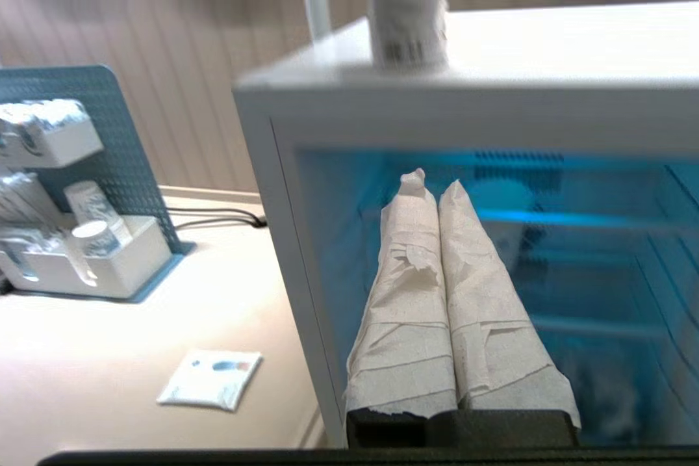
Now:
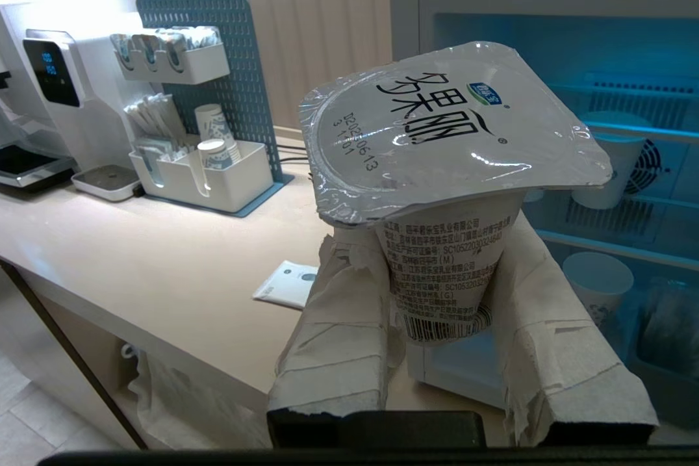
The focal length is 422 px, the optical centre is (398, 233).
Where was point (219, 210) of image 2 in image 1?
[111, 297]
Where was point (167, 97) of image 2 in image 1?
[30, 177]
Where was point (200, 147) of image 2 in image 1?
[76, 234]
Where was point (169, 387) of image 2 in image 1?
out of view
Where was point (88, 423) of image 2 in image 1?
out of view
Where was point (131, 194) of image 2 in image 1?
out of view
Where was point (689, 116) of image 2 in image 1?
[564, 179]
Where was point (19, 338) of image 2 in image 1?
out of view
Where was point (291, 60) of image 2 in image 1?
[176, 118]
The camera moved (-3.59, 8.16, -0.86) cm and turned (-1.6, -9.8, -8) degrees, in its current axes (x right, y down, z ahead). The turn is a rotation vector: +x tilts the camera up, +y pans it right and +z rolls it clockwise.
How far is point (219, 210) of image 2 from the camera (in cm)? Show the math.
In image 1: (111, 297)
Lens distortion: small
Without the rotation = (111, 297) rotated by (1.6, 9.8, 8) degrees = (202, 248)
Parallax in y = 248 − 210 = 38 px
Pixels from centre = 248 − 233 = 15 px
Depth = (focal length × move down − pixels from centre × move ahead) / parallax = (422 × 8.16 − 15 × (-0.86)) / 38 = (3443.52 − (-12.9)) / 38 = 3456.42 / 38 = 91.0 cm
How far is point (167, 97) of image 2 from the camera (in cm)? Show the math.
In image 1: (30, 177)
Lens distortion: small
Without the rotation = (30, 177) rotated by (1.6, 9.8, 8) degrees = (150, 132)
Parallax in y = 132 − 97 = 35 px
Pixels from centre = 132 − 233 = -101 px
Depth = (focal length × move down − pixels from centre × move ahead) / parallax = (422 × 8.16 − (-101) × (-0.86)) / 35 = (3443.52 − 86.86) / 35 = 3356.66 / 35 = 95.9 cm
